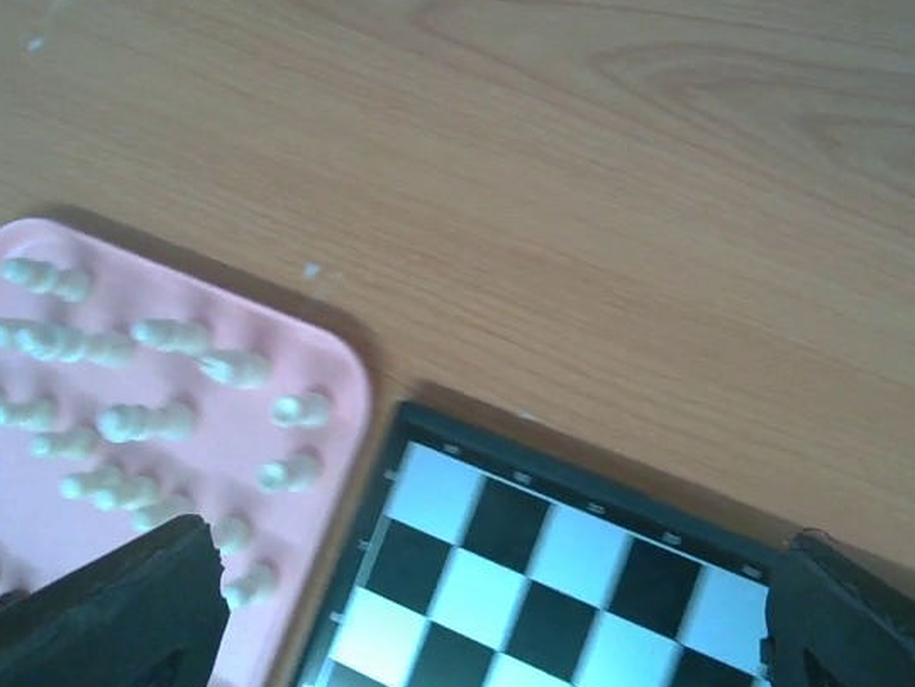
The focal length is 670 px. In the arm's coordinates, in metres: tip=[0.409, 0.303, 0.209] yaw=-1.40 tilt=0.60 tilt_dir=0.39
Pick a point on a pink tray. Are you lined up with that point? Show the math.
Pink tray: pixel (11, 516)
Going straight down, the gripper lands at: (565, 472)
Gap right in the picture ≈ -0.267 m
Gap up in the picture ≈ -0.028 m
Picture right, in the arm's axes = (cos(yaw), sin(yaw)) = (cos(-1.40), sin(-1.40)) = (0.170, -0.985)
Picture up, in the arm's axes = (-sin(yaw), cos(yaw)) = (0.985, 0.170)
Move = gap right × picture right + gap up × picture up = -0.267 × (0.170, -0.985) + (-0.028) × (0.985, 0.170) = (-0.073, 0.258) m
Goal = tip + move = (0.409, 0.303) + (-0.073, 0.258) = (0.336, 0.561) m
Length of the move = √((-0.073)² + 0.258²) = 0.268 m
Lined up (within 0.02 m)? 0.268 ≥ 0.02, so no
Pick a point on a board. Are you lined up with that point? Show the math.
Board: pixel (515, 596)
Going straight down, the gripper lands at: (565, 472)
Gap right in the picture ≈ -0.020 m
Gap up in the picture ≈ -0.049 m
Picture right, in the arm's axes = (cos(yaw), sin(yaw)) = (cos(-1.40), sin(-1.40)) = (0.170, -0.985)
Picture up, in the arm's axes = (-sin(yaw), cos(yaw)) = (0.985, 0.170)
Move = gap right × picture right + gap up × picture up = -0.020 × (0.170, -0.985) + (-0.049) × (0.985, 0.170) = (-0.052, 0.011) m
Goal = tip + move = (0.409, 0.303) + (-0.052, 0.011) = (0.357, 0.314) m
Length of the move = √((-0.052)² + 0.011²) = 0.053 m
Lined up (within 0.02 m)? 0.053 ≥ 0.02, so no
